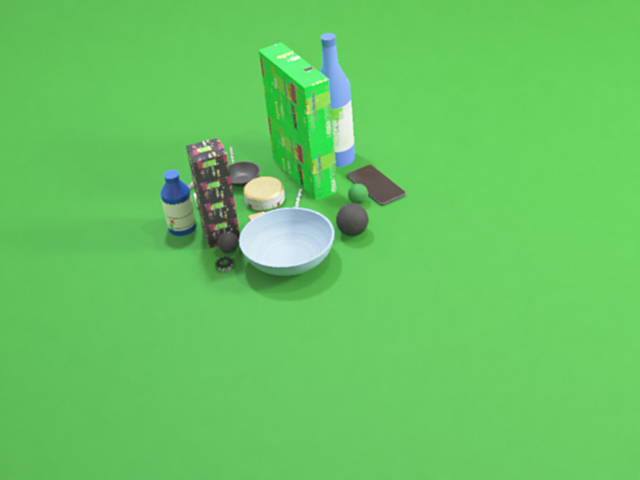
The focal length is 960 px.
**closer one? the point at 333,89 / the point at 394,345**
The point at 394,345

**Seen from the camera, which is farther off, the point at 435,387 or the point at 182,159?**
The point at 182,159

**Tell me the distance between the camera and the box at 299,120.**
1.96 m

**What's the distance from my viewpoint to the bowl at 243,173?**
2.15 m

